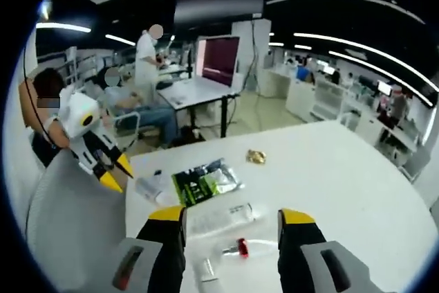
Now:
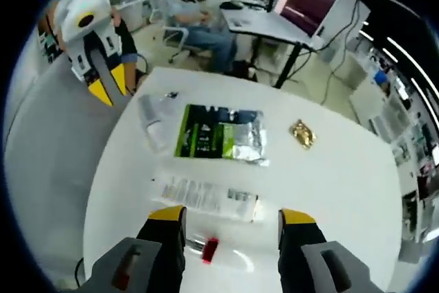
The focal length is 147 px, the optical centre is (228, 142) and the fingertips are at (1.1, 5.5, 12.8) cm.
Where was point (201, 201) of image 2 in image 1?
[218, 224]
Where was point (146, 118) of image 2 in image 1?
[150, 193]
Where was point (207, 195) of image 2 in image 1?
[218, 219]
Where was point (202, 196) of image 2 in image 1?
[216, 220]
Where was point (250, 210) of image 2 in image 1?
[249, 213]
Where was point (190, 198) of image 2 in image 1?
[209, 225]
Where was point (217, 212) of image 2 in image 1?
[231, 224]
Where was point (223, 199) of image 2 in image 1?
[229, 215]
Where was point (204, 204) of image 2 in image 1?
[221, 224]
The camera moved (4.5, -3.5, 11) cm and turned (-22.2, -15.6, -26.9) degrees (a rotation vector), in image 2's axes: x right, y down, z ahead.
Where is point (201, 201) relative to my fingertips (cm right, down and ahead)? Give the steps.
Same point in image 1: (218, 224)
Lens distortion: too large to triangulate
Depth by eye ~ 18.3 cm
Right of the camera ~ -3.6 cm
Down from the camera ~ 7.9 cm
Offset = (right, down, depth) - fingertips = (-3.6, 7.9, 18.3) - (1.1, 5.5, 12.8) = (-4.7, 2.4, 5.5) cm
Would the fingertips close on that exact spot? no
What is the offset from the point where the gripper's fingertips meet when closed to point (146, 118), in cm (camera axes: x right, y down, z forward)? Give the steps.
Same point in image 1: (150, 193)
Lens distortion: too large to triangulate
Depth by eye ~ 21.9 cm
Right of the camera ~ -14.0 cm
Down from the camera ~ -4.2 cm
Offset = (right, down, depth) - fingertips = (-14.0, -4.2, 21.9) - (1.1, 5.5, 12.8) = (-15.1, -9.7, 9.1) cm
Would the fingertips close on that exact spot? no
